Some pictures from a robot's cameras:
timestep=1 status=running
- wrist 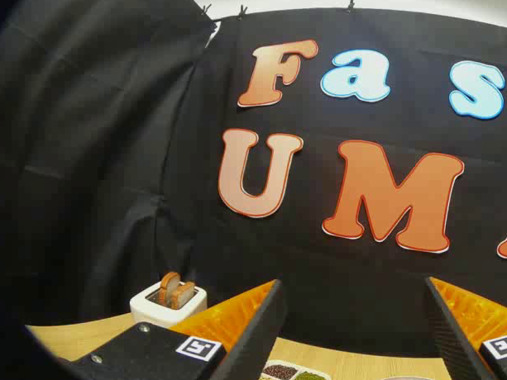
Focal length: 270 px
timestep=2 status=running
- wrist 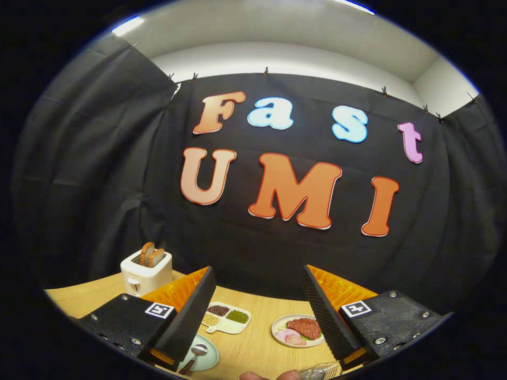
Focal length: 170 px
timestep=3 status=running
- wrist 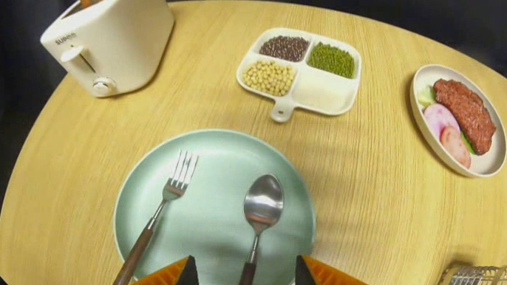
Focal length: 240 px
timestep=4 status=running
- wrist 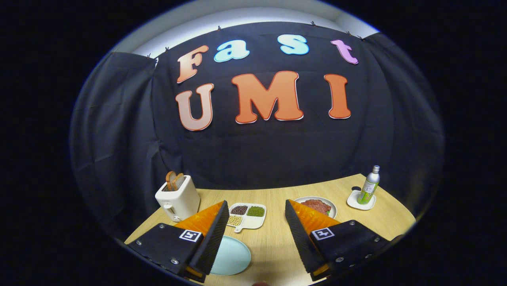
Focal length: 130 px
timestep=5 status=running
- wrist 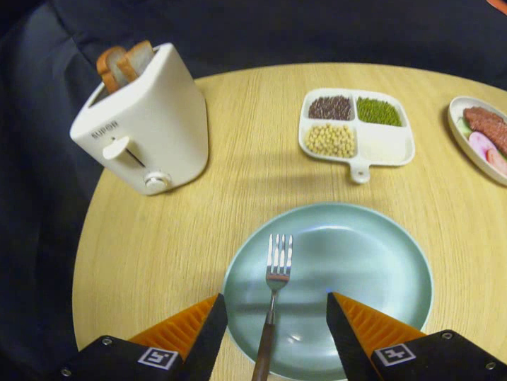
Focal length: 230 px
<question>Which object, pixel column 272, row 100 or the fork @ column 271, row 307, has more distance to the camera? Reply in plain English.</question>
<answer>Measured from the camera, the farther of pixel column 272, row 100 and the fork @ column 271, row 307 is pixel column 272, row 100.</answer>
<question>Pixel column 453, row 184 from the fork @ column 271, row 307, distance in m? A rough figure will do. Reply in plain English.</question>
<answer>Measured point to point, pixel column 453, row 184 and the fork @ column 271, row 307 are 0.30 meters apart.</answer>
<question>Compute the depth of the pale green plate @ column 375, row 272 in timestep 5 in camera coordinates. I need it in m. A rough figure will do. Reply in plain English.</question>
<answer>Measured from the camera, the pale green plate @ column 375, row 272 in timestep 5 is 0.20 meters away.</answer>
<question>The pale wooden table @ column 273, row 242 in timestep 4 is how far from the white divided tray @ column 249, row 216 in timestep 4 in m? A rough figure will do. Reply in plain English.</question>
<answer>The distance separating the white divided tray @ column 249, row 216 in timestep 4 and the pale wooden table @ column 273, row 242 in timestep 4 is roughly 0.17 meters.</answer>
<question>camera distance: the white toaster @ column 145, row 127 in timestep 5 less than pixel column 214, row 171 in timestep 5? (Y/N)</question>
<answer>Y</answer>
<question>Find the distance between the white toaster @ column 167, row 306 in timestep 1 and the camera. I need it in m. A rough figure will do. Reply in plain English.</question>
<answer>Measured from the camera, the white toaster @ column 167, row 306 in timestep 1 is 0.55 meters away.</answer>
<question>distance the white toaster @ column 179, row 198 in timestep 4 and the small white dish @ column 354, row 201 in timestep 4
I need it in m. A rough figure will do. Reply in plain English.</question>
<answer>Going straight from the white toaster @ column 179, row 198 in timestep 4 to the small white dish @ column 354, row 201 in timestep 4 covers 0.73 meters.</answer>
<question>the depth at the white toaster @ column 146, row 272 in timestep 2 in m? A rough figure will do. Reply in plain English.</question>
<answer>The white toaster @ column 146, row 272 in timestep 2 is at a depth of 0.38 meters.</answer>
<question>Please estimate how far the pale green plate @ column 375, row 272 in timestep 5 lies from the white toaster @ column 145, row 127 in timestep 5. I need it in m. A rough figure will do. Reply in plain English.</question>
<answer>Between the pale green plate @ column 375, row 272 in timestep 5 and the white toaster @ column 145, row 127 in timestep 5, the distance is 0.29 meters.</answer>
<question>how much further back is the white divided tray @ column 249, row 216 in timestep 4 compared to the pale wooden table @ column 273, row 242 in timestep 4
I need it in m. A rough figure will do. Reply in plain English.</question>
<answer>Behind the pale wooden table @ column 273, row 242 in timestep 4, at a greater camera distance, sits the white divided tray @ column 249, row 216 in timestep 4, by 0.14 meters.</answer>
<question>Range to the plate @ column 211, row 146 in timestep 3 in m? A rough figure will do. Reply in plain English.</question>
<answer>Along the camera's viewing axis, the plate @ column 211, row 146 in timestep 3 is 0.27 meters out.</answer>
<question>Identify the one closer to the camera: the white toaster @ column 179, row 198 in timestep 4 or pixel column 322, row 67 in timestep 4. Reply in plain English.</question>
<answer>Between pixel column 322, row 67 in timestep 4 and the white toaster @ column 179, row 198 in timestep 4, the nearer to the camera turns out to be the white toaster @ column 179, row 198 in timestep 4.</answer>
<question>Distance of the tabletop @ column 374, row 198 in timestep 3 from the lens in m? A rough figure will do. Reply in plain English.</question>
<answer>In camera coordinates, the tabletop @ column 374, row 198 in timestep 3 has a depth of 0.25 meters.</answer>
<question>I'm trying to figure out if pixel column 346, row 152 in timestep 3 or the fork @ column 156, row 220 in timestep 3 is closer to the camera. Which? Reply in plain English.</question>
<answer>The nearer to the camera, of pixel column 346, row 152 in timestep 3 and the fork @ column 156, row 220 in timestep 3, is the fork @ column 156, row 220 in timestep 3.</answer>
